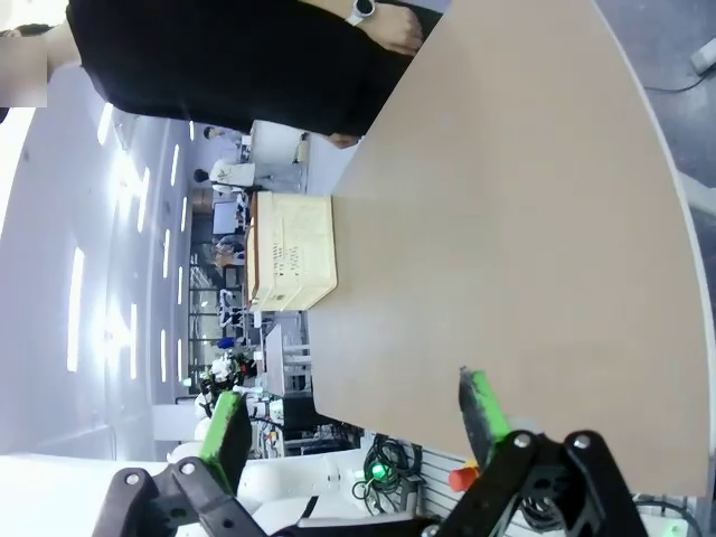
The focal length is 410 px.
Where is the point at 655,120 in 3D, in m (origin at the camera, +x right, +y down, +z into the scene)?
(0.232, -0.126, 0.247)

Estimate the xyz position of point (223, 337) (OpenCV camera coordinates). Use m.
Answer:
(-1.826, 0.773, 5.079)

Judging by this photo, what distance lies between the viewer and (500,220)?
430 millimetres

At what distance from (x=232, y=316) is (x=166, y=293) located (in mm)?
1050

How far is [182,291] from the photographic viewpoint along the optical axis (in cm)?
555.1

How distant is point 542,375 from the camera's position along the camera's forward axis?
0.363 m

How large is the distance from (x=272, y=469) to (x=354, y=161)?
790 mm

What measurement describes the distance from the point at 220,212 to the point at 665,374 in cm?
546.6

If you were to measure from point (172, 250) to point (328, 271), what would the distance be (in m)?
4.958

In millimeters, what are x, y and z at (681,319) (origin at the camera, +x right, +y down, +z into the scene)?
(230, 30, 228)

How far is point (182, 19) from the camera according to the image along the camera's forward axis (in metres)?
0.625

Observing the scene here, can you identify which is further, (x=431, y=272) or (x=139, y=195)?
(x=139, y=195)

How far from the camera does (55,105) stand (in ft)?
8.440

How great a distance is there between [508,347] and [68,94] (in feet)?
13.546

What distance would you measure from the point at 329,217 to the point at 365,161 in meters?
0.209

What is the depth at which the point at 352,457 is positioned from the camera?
1048 millimetres

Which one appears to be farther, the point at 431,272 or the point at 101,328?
the point at 101,328

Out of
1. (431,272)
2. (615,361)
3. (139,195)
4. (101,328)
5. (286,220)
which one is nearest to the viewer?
(615,361)

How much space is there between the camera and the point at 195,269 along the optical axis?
5.024 metres

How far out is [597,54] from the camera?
0.283 meters

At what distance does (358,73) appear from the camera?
812mm

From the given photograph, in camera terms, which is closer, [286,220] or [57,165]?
[286,220]

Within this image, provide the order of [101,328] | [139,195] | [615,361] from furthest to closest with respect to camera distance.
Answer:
[139,195] > [101,328] > [615,361]
